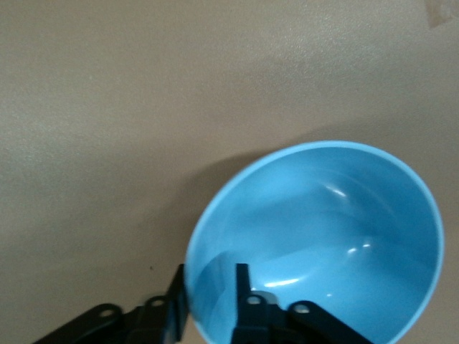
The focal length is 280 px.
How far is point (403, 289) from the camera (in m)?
0.156
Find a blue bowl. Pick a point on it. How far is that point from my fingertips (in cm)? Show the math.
Where the fingertips would meet: pixel (214, 280), depth ≈ 16.4 cm
Blue bowl: pixel (333, 223), depth ≈ 17.9 cm
Ahead = object depth - fingertip depth = 17.9 - 16.4 = 1.5 cm
Right of the fingertips ≈ 7.6 cm
Down from the fingertips ≈ -3.1 cm
Total distance = √(ahead² + right² + down²) = √(1.5² + 7.6² + (-3.1)²) = 8.3 cm
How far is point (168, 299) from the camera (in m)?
0.121
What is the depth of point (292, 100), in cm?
17.8
